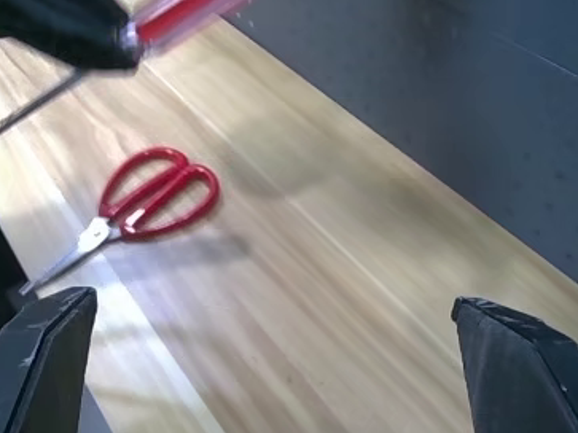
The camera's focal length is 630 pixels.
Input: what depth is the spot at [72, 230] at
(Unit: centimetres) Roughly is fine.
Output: Approximately 47 centimeters.
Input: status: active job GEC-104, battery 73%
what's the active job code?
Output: GEC-104
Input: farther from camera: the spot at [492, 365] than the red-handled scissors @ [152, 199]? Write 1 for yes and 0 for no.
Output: 0
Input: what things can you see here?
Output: red-handled scissors, a blurry red and black object with a metal rod, a wooden surface, a dark panel, gripper fingers
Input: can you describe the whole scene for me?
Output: a pair of scissors with red handles lies on a pale wooden surface, with a dark, dotted panel along the upper right. a blurry red and black object with a thin metal rod pokes in at the top left. two dark gripper fingers show at the bottom corners.
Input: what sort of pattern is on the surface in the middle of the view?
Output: streaky light wood grain
